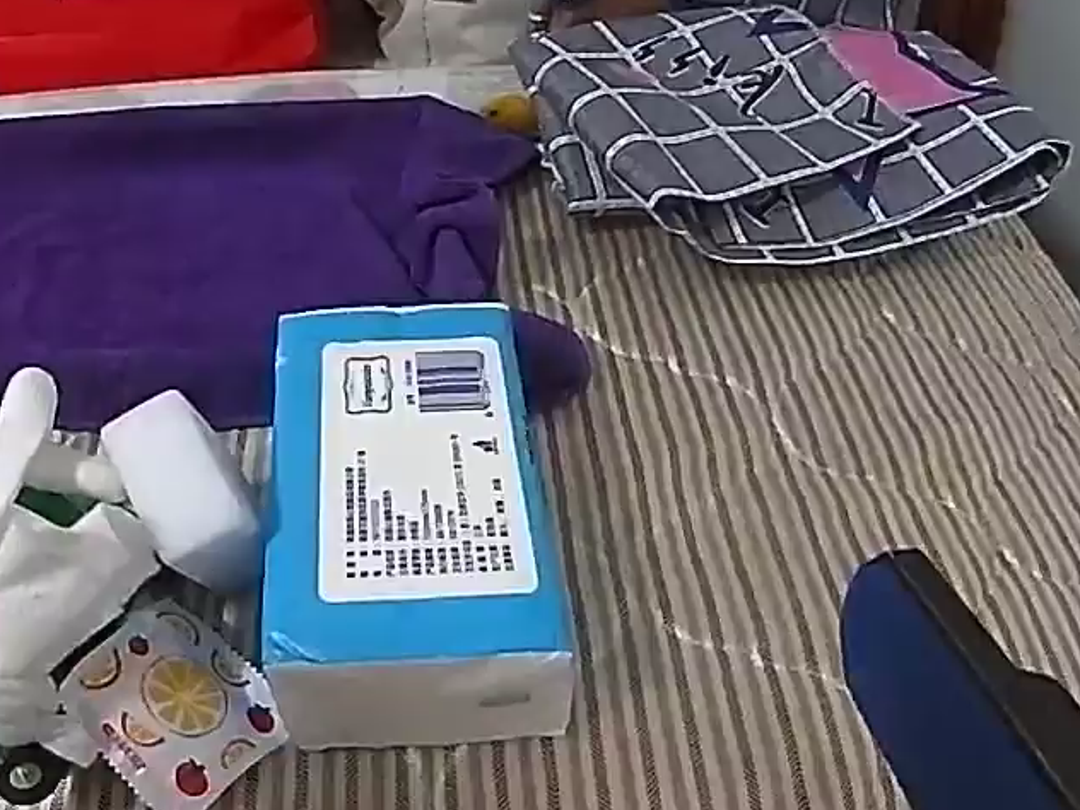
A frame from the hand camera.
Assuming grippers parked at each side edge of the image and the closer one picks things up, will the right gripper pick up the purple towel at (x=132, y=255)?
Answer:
No.
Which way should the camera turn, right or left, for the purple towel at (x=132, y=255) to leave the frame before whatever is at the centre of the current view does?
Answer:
Right.
